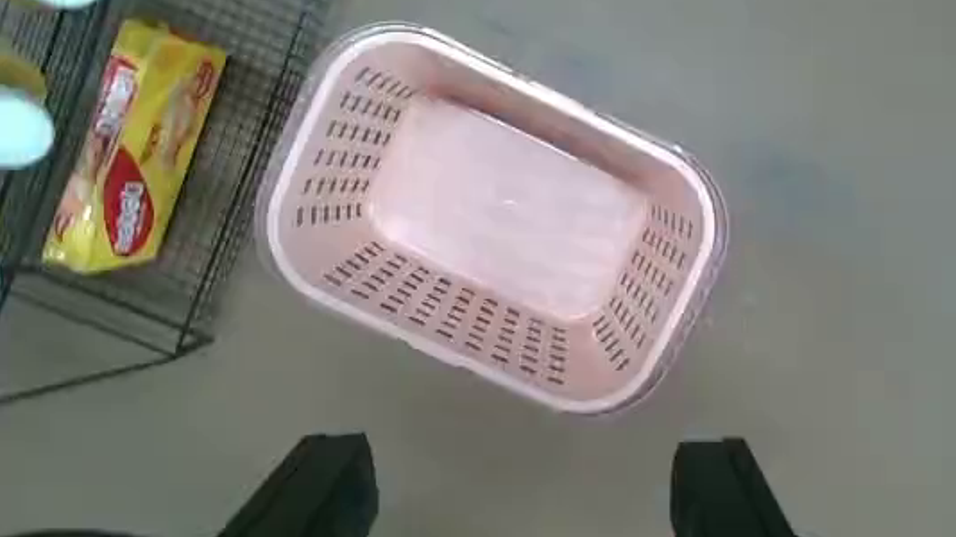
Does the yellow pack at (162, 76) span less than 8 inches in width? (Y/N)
Y.

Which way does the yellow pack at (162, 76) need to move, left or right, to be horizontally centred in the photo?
right

